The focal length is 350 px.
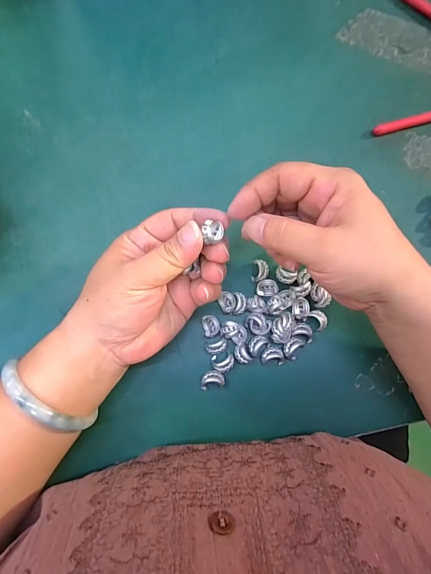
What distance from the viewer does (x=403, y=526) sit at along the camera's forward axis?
0.164 metres

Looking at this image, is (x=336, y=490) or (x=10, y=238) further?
(x=10, y=238)

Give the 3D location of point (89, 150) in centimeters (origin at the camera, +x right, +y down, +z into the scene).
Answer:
(-10.5, -11.4, 31.8)

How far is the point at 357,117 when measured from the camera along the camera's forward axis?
1.046ft

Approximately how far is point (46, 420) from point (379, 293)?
0.697 ft

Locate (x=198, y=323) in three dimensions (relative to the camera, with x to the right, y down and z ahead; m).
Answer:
(-0.013, 0.032, 0.291)

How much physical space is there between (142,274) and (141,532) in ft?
0.453

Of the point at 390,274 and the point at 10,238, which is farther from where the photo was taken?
the point at 10,238

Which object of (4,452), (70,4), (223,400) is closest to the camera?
(4,452)

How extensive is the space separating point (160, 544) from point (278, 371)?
154mm

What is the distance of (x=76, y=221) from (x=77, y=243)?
0.061 feet

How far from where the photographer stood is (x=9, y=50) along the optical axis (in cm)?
33.3

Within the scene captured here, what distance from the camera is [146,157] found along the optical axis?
31.7 centimetres

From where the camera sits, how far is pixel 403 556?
0.152m

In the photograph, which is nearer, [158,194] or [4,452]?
[4,452]

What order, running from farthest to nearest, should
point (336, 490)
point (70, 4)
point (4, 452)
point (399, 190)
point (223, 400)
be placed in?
point (70, 4)
point (399, 190)
point (223, 400)
point (4, 452)
point (336, 490)

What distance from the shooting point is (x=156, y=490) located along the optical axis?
195 millimetres

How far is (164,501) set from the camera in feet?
0.612

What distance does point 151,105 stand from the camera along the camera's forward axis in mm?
325

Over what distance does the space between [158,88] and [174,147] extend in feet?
0.183

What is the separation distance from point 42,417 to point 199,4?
36.6cm

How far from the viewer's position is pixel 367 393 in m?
0.280

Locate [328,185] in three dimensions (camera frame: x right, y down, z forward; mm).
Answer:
(65, -57, 202)
